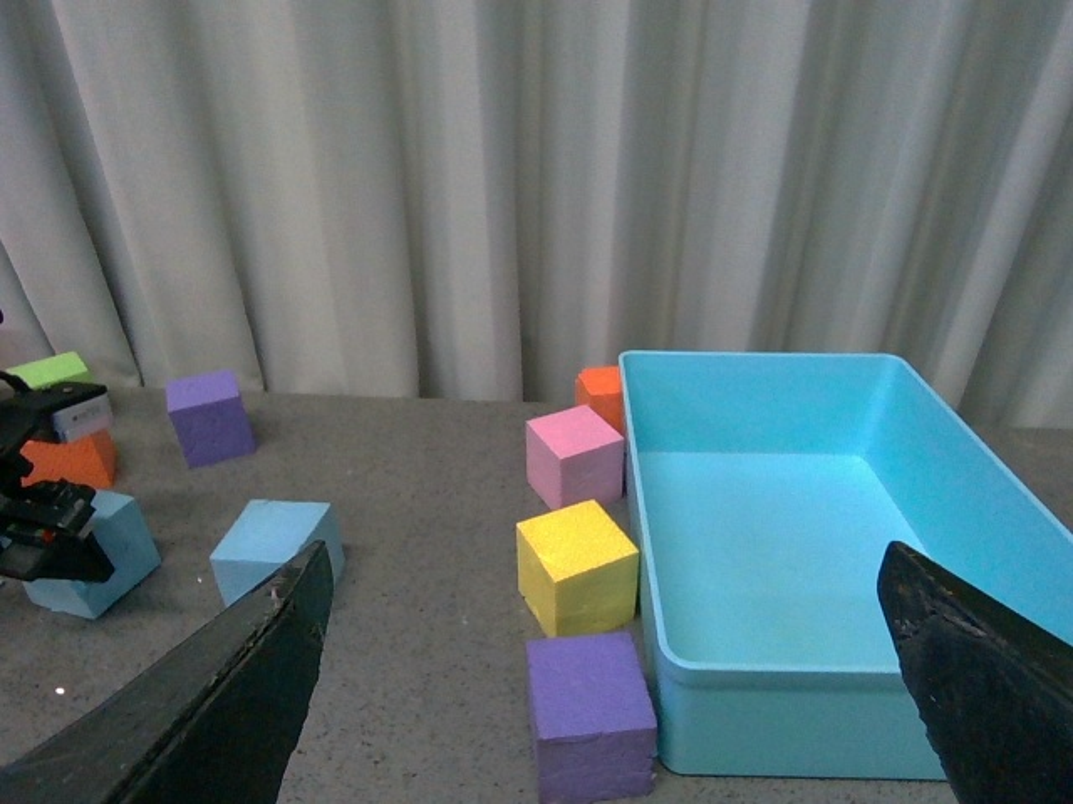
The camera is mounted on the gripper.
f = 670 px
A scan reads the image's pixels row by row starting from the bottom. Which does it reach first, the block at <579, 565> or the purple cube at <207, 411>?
The block
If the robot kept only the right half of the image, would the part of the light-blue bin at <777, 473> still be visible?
Yes
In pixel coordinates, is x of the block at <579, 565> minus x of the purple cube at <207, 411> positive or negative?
Positive
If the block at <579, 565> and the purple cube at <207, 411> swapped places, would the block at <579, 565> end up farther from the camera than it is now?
Yes
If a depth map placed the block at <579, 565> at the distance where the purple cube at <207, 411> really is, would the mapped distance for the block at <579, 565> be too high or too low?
Too high
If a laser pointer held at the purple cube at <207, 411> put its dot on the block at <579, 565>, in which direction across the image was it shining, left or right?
Right
